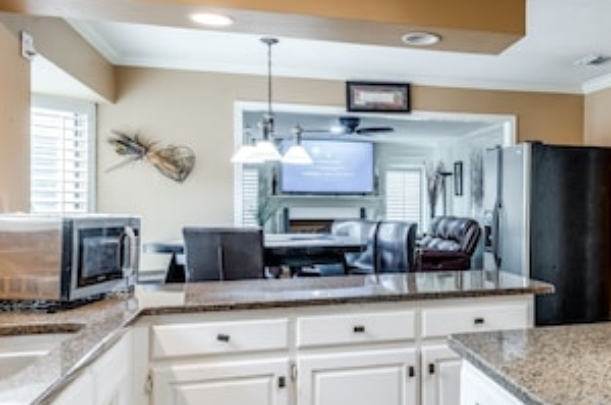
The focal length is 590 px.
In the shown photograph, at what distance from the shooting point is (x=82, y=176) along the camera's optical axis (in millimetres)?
5195

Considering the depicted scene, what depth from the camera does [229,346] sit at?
7.70ft

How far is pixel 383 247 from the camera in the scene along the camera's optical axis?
4.77 metres

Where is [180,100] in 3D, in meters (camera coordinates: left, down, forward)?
(1.00, -0.87, 5.48)

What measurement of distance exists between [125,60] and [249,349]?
12.0 ft

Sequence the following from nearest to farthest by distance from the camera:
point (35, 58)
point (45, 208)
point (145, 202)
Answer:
point (35, 58) → point (45, 208) → point (145, 202)

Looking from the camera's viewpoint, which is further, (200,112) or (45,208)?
(200,112)

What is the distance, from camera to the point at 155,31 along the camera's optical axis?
4492 millimetres

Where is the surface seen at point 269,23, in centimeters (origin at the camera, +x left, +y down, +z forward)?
(14, -83, 287)

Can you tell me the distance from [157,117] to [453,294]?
3688 millimetres

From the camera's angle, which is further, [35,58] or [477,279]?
[35,58]

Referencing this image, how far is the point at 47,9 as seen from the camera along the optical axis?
2816mm

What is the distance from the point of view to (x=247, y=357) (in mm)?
2359

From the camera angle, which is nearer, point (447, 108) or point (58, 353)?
point (58, 353)

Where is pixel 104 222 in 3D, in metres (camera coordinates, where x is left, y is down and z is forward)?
(0.75, 0.08, 2.58)

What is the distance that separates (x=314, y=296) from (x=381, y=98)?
3509mm

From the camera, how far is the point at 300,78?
5580mm

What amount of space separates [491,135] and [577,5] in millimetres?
4909

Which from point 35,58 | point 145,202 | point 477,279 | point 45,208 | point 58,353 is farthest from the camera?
point 145,202

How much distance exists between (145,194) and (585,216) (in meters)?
3.77

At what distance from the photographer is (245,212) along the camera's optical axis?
226 inches

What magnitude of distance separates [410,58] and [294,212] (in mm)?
4985

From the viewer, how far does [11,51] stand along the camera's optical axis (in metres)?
3.00
